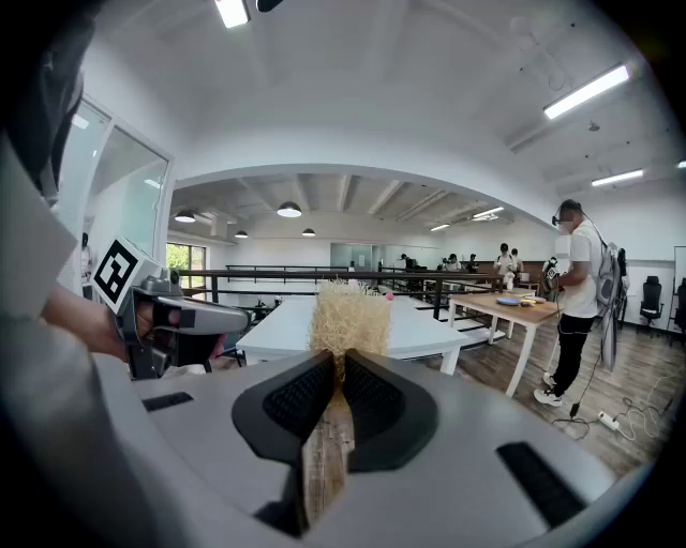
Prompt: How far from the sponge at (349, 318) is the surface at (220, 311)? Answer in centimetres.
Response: Somewhere around 13.4 cm.

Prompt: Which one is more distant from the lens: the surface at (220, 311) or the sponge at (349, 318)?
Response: The surface at (220, 311), I'd say.

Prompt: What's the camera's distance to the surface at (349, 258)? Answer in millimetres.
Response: Roughly 5831 mm.

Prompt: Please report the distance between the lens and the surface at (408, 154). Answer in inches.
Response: Estimated at 63.7 in.

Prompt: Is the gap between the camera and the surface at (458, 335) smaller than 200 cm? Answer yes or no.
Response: yes

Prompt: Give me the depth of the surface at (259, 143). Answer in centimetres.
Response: The depth is 144.9 cm.

